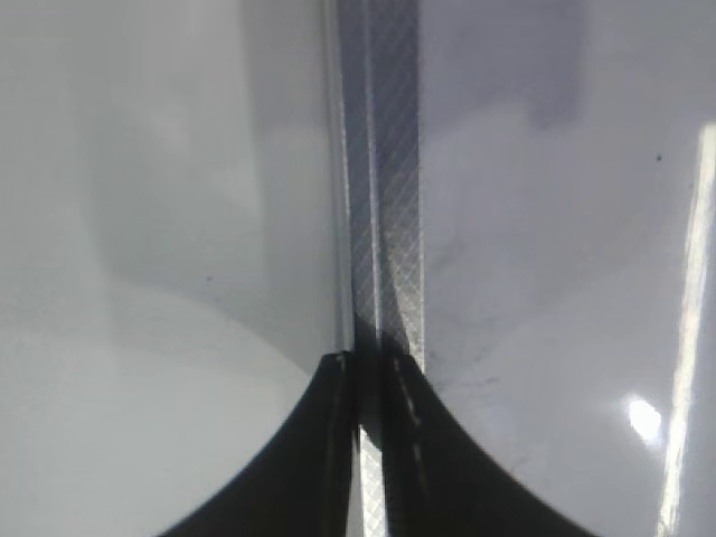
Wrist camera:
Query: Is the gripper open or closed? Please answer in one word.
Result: Closed
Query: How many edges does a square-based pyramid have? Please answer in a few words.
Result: Eight edges
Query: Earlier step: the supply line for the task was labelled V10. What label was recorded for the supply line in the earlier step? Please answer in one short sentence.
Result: The supply line was labelled V10.
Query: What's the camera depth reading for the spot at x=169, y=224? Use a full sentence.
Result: The photo places the spot at x=169, y=224 at a depth of 11 cm.
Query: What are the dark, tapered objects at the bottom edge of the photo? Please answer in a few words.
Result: The gripper's fingers
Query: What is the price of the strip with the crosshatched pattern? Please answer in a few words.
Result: Cannot tell from the photo
